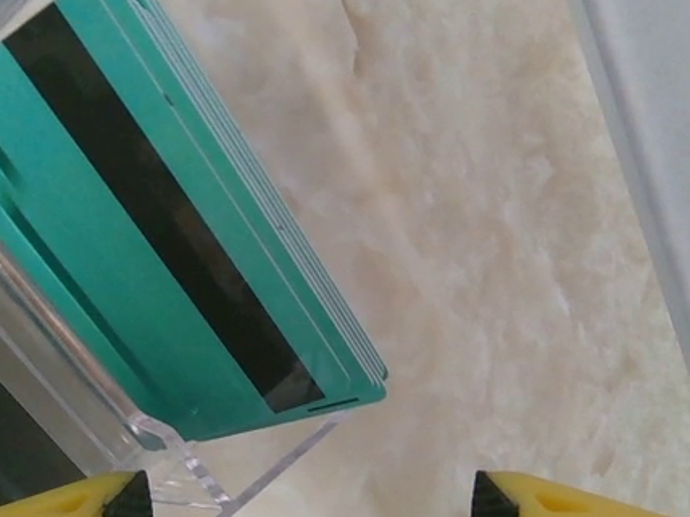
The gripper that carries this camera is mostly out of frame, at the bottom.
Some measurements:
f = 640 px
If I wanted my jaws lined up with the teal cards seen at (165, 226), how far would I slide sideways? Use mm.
26 mm to the left, approximately.
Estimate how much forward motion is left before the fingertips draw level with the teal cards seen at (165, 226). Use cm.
Estimated 3.5 cm.
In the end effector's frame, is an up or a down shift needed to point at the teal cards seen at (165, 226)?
It's up.
